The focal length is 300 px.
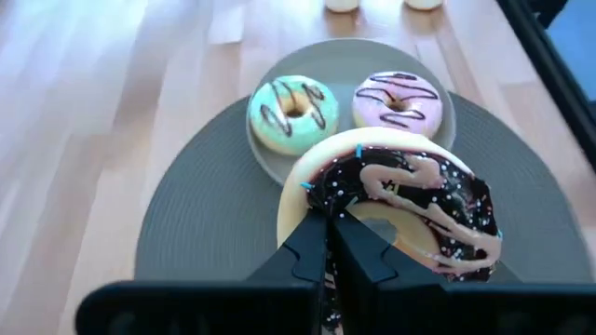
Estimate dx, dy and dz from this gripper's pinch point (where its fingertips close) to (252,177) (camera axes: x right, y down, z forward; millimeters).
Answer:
(-55, -13, 174)

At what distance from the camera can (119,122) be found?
0.332 meters

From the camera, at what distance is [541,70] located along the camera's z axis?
1.070 feet

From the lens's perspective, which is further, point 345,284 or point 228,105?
point 228,105

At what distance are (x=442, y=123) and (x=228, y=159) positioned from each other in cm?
20.2

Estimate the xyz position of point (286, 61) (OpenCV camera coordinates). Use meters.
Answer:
(-0.016, -0.118, 0.326)

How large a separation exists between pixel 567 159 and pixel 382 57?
19.9 centimetres

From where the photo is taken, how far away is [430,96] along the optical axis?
274 mm

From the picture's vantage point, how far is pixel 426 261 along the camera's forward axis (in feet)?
0.335

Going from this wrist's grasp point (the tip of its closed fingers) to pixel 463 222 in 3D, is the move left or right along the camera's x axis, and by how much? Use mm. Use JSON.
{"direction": "right", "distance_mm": 43}

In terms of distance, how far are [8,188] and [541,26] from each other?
0.615 m

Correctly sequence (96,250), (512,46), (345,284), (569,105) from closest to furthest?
(345,284) → (96,250) → (569,105) → (512,46)

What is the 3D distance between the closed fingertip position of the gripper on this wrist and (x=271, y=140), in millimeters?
168

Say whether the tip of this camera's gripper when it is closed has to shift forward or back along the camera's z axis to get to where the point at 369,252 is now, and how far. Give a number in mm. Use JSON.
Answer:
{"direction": "back", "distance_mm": 38}

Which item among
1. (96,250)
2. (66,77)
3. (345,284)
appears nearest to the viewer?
(345,284)

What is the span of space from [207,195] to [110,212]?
94mm

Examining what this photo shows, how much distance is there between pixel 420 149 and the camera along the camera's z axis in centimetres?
9.7

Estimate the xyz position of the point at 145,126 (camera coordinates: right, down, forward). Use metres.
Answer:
(-0.169, -0.049, 0.326)

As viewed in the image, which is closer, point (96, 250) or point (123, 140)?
point (96, 250)

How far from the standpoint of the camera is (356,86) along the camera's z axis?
1.043 ft

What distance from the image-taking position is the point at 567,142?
278mm

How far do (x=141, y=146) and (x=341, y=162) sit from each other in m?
0.281

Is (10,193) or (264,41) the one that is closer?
(10,193)

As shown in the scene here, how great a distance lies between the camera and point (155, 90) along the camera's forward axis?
0.351 meters

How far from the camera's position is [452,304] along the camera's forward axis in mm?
36

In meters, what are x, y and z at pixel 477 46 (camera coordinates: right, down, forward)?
(0.206, -0.146, 0.349)
